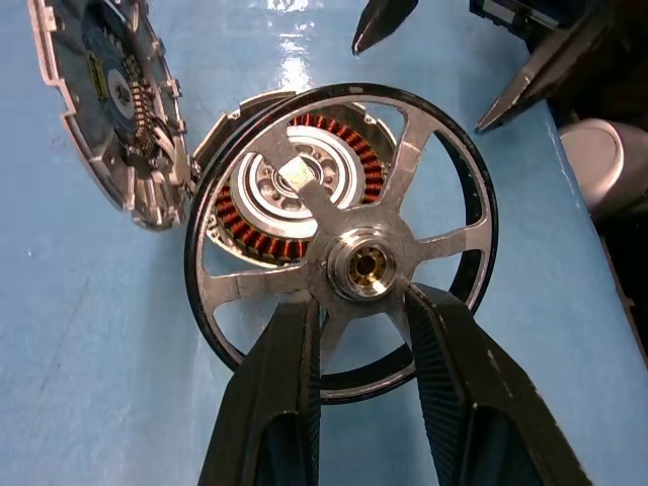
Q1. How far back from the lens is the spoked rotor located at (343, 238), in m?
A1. around 0.098 m

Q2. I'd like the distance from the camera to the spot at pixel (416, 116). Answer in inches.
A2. around 3.8 in

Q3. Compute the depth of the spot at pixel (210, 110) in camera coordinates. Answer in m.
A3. around 0.229 m

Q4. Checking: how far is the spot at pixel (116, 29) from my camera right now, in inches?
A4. around 5.3 in

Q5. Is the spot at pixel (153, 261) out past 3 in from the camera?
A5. yep

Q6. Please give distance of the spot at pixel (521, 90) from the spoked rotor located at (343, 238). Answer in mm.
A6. around 127 mm

